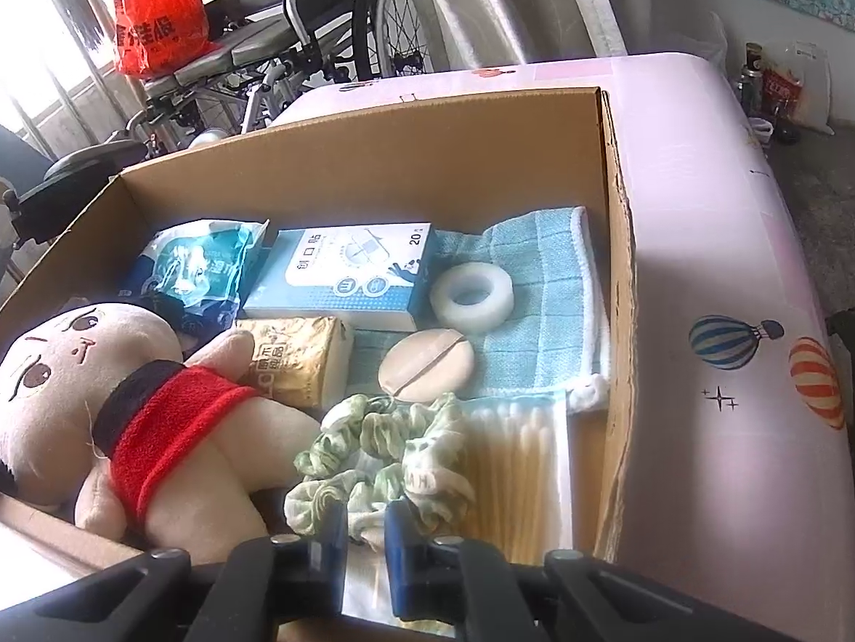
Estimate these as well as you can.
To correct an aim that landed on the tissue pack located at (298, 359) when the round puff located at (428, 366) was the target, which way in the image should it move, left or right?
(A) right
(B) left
A
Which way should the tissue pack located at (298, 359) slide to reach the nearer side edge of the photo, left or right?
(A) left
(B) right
A
